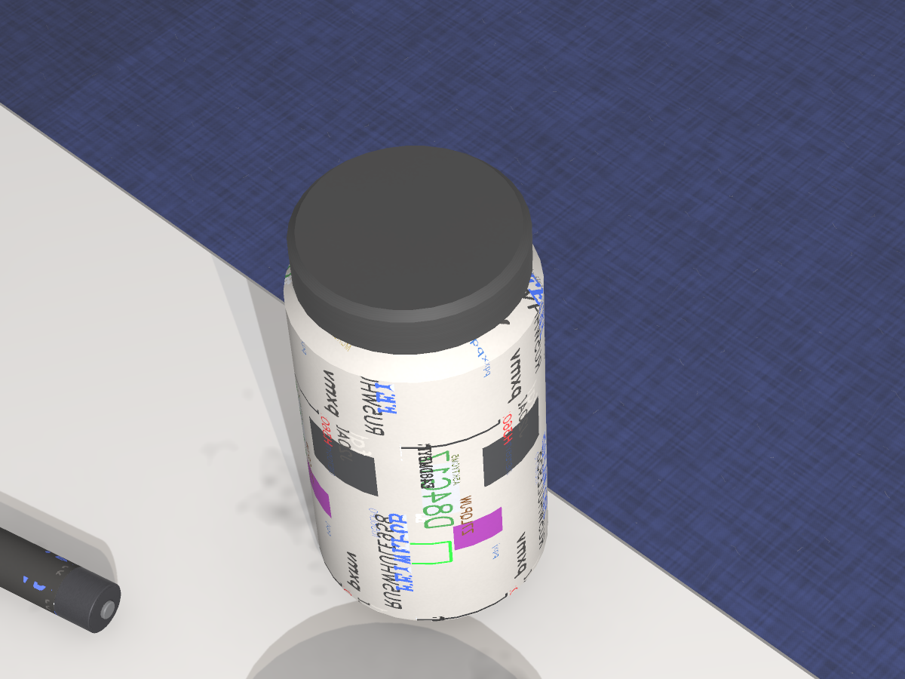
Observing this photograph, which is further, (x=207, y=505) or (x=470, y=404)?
(x=207, y=505)

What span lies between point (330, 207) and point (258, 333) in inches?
5.71

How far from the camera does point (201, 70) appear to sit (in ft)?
6.804

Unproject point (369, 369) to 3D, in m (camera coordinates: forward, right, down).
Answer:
(0.530, -0.019, 0.007)

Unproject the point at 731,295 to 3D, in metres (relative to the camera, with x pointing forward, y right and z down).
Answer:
(1.866, 0.226, -0.036)

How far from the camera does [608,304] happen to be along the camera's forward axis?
1.865 m

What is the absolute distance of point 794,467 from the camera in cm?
174.7

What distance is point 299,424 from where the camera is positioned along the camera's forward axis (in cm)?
65.5

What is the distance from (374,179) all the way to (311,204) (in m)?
0.016

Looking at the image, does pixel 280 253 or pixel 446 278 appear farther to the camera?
pixel 280 253

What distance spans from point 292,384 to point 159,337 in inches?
1.76

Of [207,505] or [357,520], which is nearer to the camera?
[357,520]

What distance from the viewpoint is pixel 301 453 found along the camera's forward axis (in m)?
0.648

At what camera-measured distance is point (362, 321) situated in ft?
1.705

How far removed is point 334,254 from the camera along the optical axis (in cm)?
52.9

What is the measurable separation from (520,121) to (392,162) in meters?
1.473

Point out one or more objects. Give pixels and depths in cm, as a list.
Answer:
- battery [56, 583]: 60.5 cm

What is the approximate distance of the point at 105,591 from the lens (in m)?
0.603
